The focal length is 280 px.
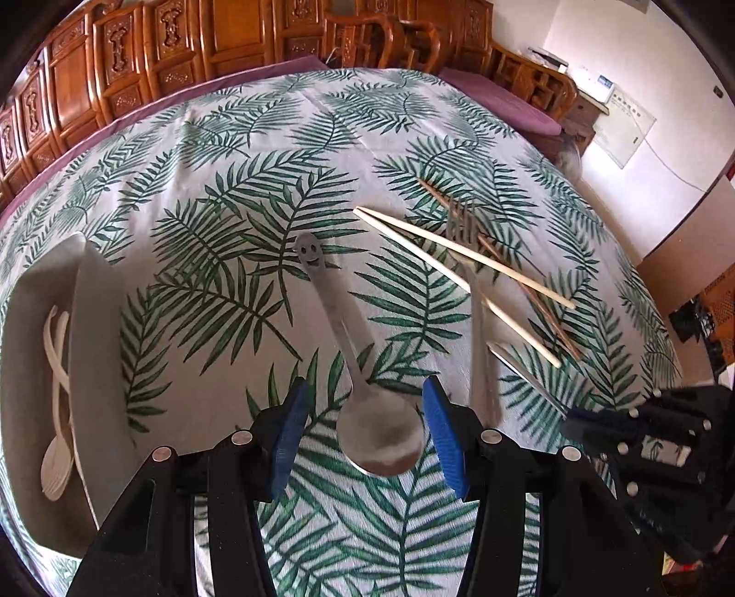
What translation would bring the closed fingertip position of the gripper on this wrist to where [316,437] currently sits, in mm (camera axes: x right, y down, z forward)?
(-26, 31, 6)

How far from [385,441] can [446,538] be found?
0.076 meters

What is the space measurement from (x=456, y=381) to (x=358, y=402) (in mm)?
61

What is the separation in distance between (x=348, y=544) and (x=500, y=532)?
109 millimetres

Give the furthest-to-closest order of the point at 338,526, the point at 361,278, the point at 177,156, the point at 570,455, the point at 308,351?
1. the point at 177,156
2. the point at 361,278
3. the point at 308,351
4. the point at 338,526
5. the point at 570,455

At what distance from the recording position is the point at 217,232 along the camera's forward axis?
18.8 cm

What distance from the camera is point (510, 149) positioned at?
1.024ft

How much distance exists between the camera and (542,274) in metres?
0.209

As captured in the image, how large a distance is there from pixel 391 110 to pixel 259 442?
399 millimetres

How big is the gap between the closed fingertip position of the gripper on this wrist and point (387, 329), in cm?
4.7

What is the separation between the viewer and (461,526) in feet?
0.393

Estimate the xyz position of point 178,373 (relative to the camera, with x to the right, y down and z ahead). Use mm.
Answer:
(-114, 36, 140)

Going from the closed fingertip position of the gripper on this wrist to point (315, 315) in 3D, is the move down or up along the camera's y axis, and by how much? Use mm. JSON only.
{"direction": "up", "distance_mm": 33}

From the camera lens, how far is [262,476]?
0.067 m

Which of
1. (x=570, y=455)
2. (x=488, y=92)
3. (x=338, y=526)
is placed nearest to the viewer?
(x=570, y=455)

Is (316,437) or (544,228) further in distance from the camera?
(544,228)

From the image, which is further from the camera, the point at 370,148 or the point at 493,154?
the point at 493,154

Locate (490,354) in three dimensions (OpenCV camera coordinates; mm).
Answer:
(80, 27, 170)

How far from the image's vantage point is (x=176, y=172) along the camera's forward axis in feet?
0.706

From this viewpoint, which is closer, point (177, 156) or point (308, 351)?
point (308, 351)

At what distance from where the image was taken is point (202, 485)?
62mm

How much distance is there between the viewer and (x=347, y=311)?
6.75 inches

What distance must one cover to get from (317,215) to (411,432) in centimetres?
16.5

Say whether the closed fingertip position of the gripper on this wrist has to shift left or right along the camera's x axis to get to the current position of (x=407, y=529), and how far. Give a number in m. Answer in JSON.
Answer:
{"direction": "right", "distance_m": 0.022}

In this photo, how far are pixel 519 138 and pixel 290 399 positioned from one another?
48.1cm

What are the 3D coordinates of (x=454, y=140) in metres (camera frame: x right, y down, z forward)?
(0.108, -0.212, 0.290)

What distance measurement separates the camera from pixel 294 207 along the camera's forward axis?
20.6 centimetres
